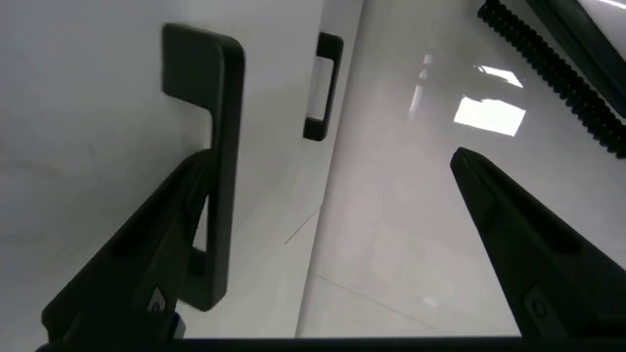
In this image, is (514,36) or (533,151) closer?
(514,36)

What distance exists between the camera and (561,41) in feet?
0.79

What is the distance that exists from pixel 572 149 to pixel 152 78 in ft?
1.56

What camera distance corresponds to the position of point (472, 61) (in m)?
0.40

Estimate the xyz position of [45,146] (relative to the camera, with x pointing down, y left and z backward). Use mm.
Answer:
(-11, 88, -106)

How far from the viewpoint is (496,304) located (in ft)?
1.70

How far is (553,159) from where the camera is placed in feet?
1.35

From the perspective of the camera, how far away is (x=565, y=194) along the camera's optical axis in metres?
0.42

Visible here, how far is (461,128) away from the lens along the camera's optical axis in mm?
438

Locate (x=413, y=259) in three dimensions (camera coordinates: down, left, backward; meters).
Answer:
(0.135, -0.171, -0.545)

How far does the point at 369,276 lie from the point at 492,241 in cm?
51.1

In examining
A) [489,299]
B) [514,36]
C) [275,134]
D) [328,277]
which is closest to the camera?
[275,134]

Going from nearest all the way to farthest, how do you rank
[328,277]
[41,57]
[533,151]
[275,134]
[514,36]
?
[41,57], [275,134], [514,36], [533,151], [328,277]

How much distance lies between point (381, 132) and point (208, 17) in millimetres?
361

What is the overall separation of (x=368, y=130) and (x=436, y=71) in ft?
0.40

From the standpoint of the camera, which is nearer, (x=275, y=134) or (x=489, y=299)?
(x=275, y=134)

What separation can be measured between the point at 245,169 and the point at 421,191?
0.35 m

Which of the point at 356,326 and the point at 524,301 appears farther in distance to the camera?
the point at 356,326

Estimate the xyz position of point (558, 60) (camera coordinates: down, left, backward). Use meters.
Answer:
(-0.109, -0.225, -0.294)

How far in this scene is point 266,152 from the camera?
243mm

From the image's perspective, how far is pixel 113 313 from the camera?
0.213 feet

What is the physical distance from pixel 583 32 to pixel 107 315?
1.015 ft

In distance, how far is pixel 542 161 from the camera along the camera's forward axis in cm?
41.8
